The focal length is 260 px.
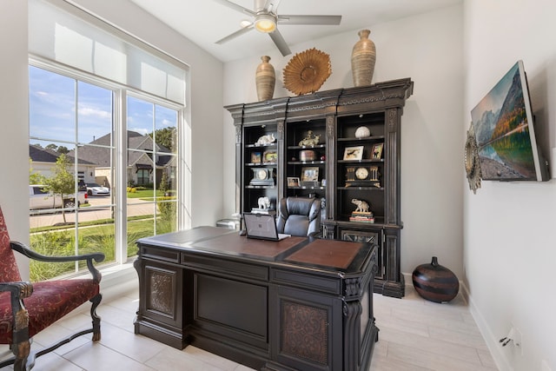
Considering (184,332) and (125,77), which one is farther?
(125,77)

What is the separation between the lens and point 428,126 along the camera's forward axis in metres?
3.34

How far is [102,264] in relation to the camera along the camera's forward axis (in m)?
3.14

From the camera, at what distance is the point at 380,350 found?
2098 millimetres

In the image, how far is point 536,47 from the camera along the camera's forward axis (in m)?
1.45

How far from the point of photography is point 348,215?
3.72 m

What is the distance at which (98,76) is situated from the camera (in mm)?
2941

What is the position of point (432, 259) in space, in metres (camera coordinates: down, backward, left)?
(0.88, -3.08, -1.83)

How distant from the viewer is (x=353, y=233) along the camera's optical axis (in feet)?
10.9

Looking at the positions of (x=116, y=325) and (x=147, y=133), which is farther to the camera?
(x=147, y=133)

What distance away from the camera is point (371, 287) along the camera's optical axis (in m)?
2.08

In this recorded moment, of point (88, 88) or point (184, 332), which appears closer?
point (184, 332)

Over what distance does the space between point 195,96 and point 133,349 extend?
3.49 metres

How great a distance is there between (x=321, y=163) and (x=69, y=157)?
3.09 meters

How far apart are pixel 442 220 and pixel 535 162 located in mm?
2229

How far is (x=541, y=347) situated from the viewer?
53.9 inches

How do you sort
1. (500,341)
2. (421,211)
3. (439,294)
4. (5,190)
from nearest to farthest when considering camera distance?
(500,341)
(5,190)
(439,294)
(421,211)

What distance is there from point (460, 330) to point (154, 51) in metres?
4.72

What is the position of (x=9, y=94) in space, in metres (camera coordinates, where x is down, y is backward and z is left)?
(-0.77, -2.19, 2.26)

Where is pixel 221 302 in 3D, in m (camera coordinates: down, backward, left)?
(0.91, -2.01, 0.44)

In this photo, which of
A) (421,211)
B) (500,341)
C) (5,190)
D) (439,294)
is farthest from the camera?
(421,211)

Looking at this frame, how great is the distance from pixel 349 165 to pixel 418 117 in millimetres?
1057

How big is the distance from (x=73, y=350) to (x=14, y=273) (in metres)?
0.76
